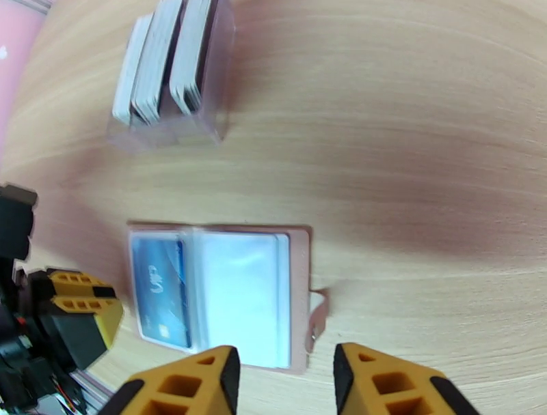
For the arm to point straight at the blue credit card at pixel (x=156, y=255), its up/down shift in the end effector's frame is 3.6 cm down.
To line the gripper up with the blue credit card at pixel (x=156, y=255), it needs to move 9.9 cm left.
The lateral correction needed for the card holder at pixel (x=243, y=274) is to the left.
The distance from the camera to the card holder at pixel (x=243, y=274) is 19.1 cm.
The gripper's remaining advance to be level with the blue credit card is 10.9 cm.
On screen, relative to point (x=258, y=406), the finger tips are higher.
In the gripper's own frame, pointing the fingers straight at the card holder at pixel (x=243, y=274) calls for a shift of 2.9 cm left and 3.9 cm down.
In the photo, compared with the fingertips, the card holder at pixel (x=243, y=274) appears higher.
